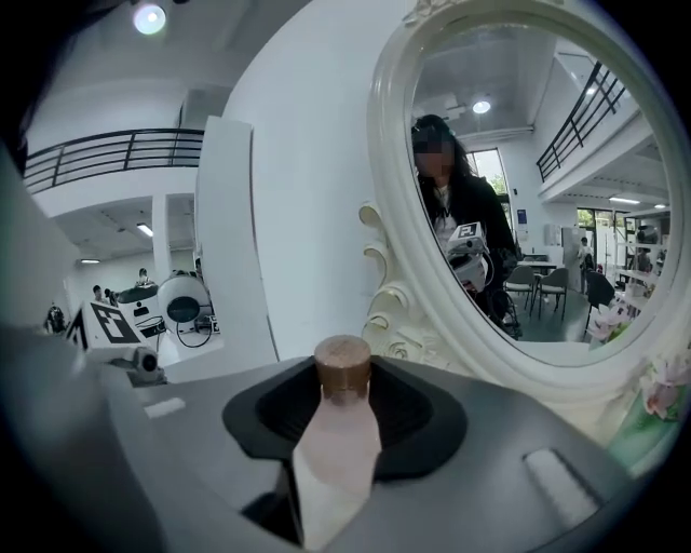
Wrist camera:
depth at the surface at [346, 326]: 38.9 cm.
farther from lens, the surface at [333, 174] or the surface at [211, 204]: The surface at [211, 204].
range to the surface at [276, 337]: 76.9 cm.
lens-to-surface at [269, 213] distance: 58.5 cm.
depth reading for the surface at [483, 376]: 14.9 cm.
